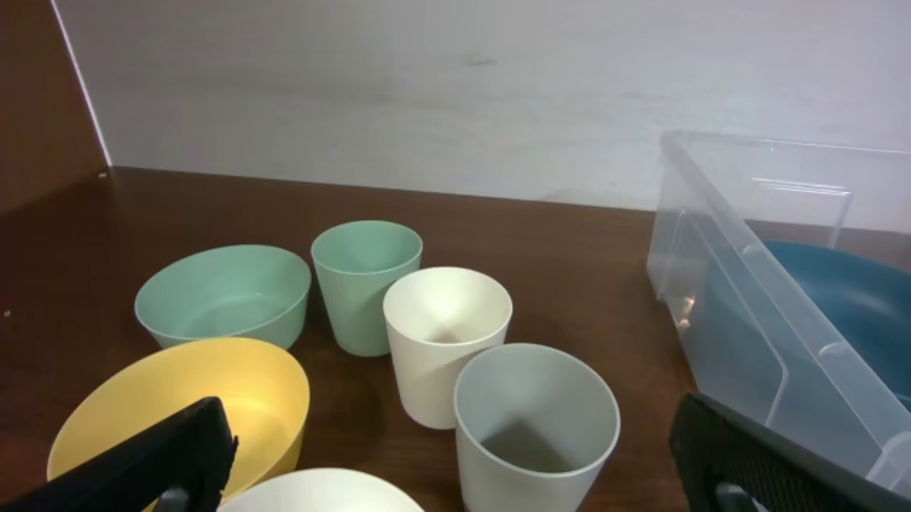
The axial distance from the jaws to the grey cup at [535, 403] is 0.127 meters.
The lateral move that lines the hand up with the grey cup at [535, 403] is 0.045 meters right.
